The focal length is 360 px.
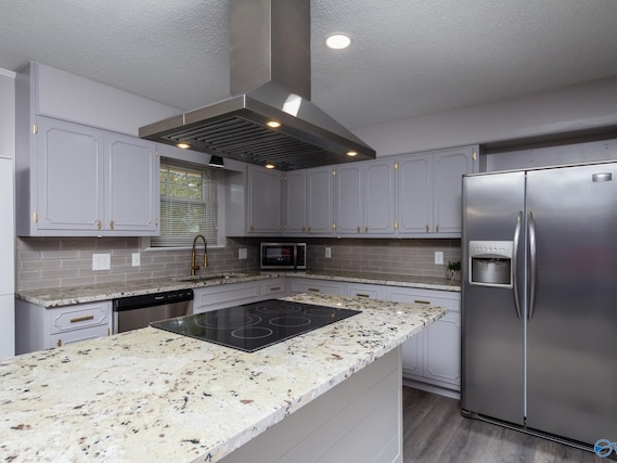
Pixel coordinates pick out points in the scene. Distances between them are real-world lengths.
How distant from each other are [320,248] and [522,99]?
2.60 metres

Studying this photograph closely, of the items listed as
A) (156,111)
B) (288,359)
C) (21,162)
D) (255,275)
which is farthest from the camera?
(255,275)

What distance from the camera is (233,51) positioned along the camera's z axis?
5.19 ft

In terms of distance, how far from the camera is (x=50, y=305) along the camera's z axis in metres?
2.23

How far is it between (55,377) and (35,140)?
208 cm

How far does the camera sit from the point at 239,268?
14.1 ft

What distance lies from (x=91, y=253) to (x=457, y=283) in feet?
10.3

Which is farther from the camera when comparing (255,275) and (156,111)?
(255,275)

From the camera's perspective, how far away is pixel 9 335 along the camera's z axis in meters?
2.25

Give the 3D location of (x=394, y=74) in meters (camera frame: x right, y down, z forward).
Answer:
(0.61, -1.12, 2.55)

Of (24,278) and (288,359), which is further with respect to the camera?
(24,278)

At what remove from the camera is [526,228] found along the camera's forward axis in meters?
2.43

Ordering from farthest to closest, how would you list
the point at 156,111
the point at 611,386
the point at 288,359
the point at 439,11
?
the point at 156,111 > the point at 611,386 > the point at 439,11 > the point at 288,359

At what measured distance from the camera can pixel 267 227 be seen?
427cm

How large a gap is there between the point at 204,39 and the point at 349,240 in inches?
107

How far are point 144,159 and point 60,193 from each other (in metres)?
0.71

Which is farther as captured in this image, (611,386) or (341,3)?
(611,386)

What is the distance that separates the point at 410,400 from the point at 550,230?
171 cm

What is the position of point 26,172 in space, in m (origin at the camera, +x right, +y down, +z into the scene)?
(-1.96, -0.41, 2.53)

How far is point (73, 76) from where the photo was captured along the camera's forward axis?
2614 millimetres

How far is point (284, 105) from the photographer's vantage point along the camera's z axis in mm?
1355

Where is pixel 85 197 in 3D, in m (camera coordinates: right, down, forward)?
(-1.66, -0.25, 2.70)

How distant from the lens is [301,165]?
2.00 metres
